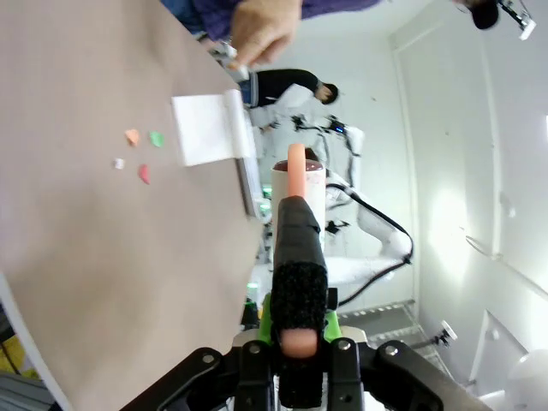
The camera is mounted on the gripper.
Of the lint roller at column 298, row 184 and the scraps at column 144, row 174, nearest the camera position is the lint roller.
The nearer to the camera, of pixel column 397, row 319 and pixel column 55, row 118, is pixel column 55, row 118.
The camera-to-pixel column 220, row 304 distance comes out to 50 cm.
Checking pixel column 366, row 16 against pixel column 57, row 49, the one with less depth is pixel column 57, row 49.
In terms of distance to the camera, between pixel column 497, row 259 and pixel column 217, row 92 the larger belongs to pixel column 497, row 259.
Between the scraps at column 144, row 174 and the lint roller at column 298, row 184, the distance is 22 cm.
